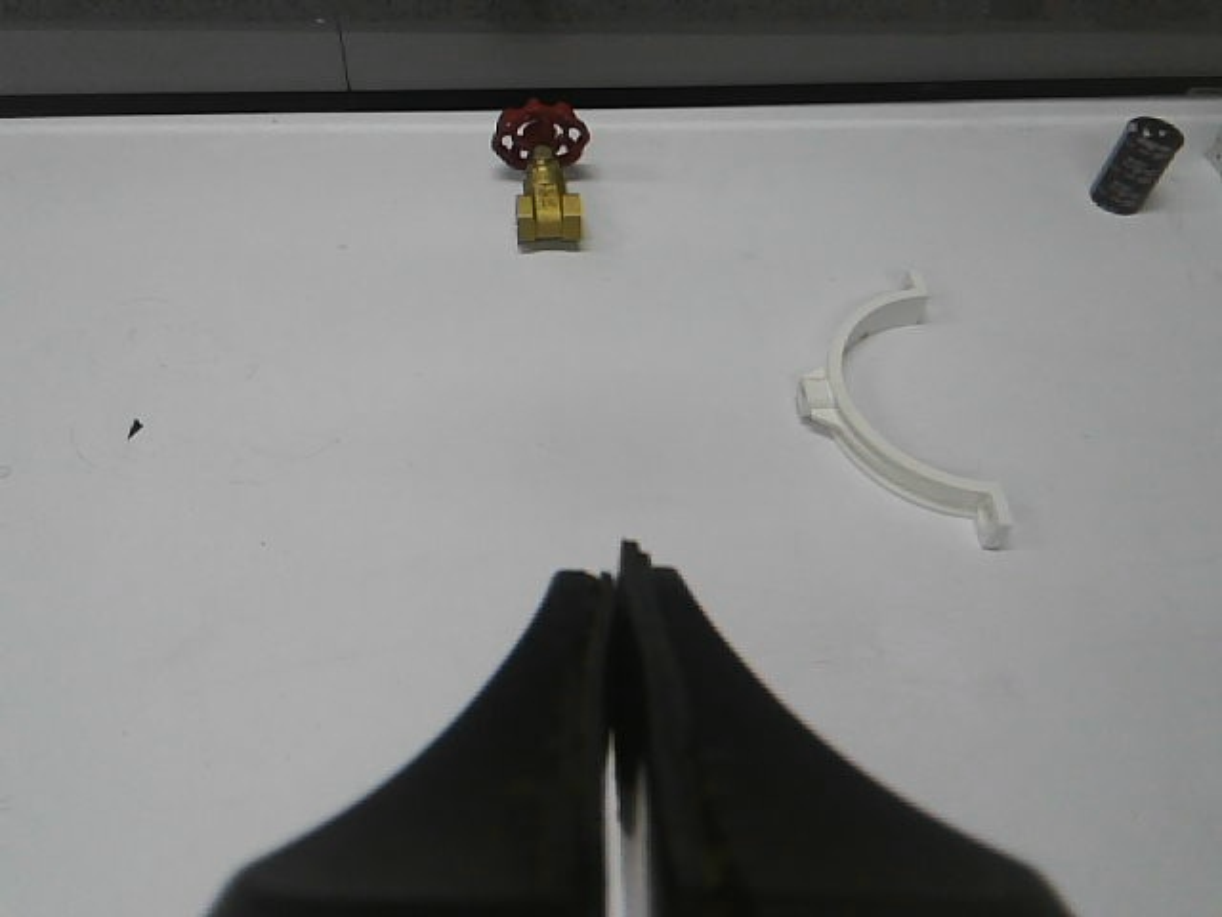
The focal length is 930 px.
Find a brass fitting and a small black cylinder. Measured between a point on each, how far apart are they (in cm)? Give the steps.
Brass fitting: at (548, 214), depth ≈ 48.0 cm
Small black cylinder: at (1148, 144), depth ≈ 50.7 cm
Difference in the image plane ≈ 32.3 cm
Depth difference = 50.7 − 48.0 = 2.7 cm
Straight-line distance = √(difference in the image plane² + depth difference²) = √(32.3² + 2.7²) = 32.4 cm
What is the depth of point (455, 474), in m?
0.40
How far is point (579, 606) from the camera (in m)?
0.11
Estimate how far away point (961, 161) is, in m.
0.56
